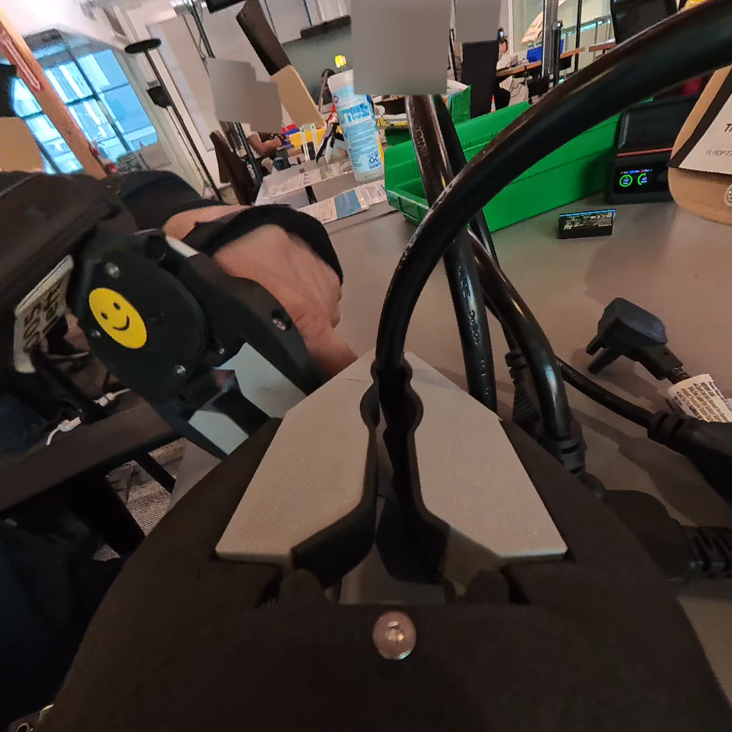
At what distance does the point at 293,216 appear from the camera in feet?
0.616

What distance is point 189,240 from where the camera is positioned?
158 millimetres

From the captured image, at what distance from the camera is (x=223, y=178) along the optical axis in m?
3.937

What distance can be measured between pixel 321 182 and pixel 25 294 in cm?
113.9

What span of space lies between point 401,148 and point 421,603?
0.599 meters

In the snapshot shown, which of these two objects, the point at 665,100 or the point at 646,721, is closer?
the point at 646,721

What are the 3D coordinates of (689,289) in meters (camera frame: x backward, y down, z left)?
(-0.270, -0.060, -0.254)

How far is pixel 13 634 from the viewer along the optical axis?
23.3cm

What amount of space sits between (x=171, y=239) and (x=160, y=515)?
4.691 ft

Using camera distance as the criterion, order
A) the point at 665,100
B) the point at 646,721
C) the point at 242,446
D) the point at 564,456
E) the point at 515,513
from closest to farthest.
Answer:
the point at 646,721 < the point at 515,513 < the point at 242,446 < the point at 564,456 < the point at 665,100

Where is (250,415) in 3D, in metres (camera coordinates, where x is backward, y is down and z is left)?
(-0.175, 0.024, 0.054)

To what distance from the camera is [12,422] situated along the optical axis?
1.751 metres

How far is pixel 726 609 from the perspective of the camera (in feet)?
0.396

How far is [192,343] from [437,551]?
12.0 cm

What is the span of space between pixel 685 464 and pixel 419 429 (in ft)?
0.550

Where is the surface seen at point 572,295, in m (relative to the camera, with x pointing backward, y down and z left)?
(-0.307, -0.060, -0.180)

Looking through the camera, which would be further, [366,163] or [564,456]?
[366,163]

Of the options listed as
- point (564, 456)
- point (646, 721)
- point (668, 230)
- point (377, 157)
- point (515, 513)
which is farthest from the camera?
point (377, 157)

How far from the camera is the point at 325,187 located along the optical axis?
1.033m

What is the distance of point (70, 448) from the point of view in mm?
470

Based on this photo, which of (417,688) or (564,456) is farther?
(564,456)

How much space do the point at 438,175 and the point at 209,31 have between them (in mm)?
6052

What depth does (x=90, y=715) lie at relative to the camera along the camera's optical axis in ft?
0.150
